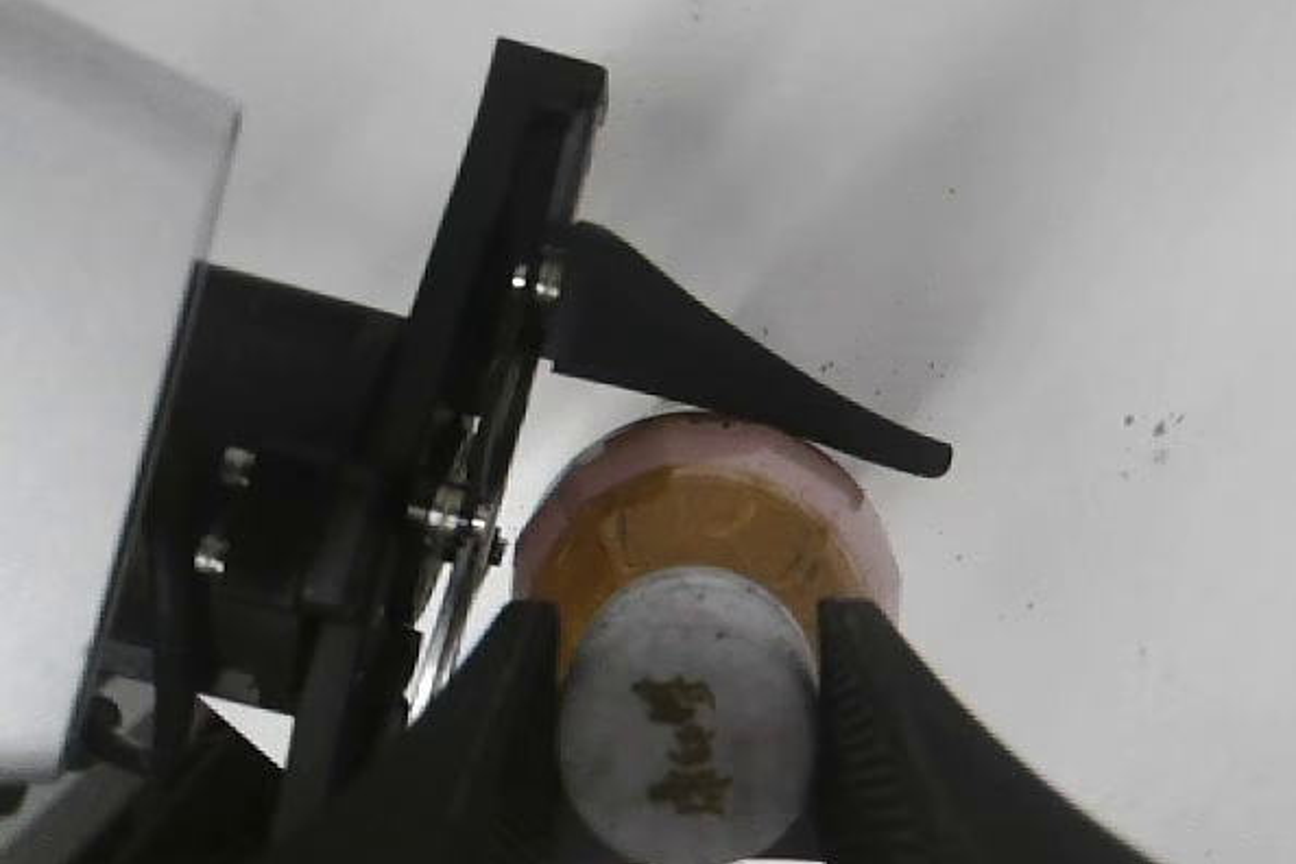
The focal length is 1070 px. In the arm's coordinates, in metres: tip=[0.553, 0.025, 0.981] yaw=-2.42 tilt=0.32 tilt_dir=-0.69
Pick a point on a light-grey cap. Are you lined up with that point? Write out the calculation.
Light-grey cap: pixel (684, 721)
Where the gripper would land: (693, 685)
Error right in the image: about -0.001 m
Error up in the image: about -0.001 m
Image right, in the arm's axes = (cos(yaw), sin(yaw)) = (cos(-2.42), sin(-2.42)) = (-0.751, -0.661)
Image up, in the arm's axes = (-sin(yaw), cos(yaw)) = (0.661, -0.751)
Move = error right * image right + error up * image up = -0.001 * (-0.751, -0.661) + (-0.001) * (0.661, -0.751) = (0.000, 0.001) m
Target = tip + move = (0.553, 0.025) + (0.000, 0.001) = (0.553, 0.026) m
Distance to move = sqrt(0.000^2 + 0.001^2) = 0.001 m
Lined up (within 0.02 m)? 0.001 < 0.02, so yes
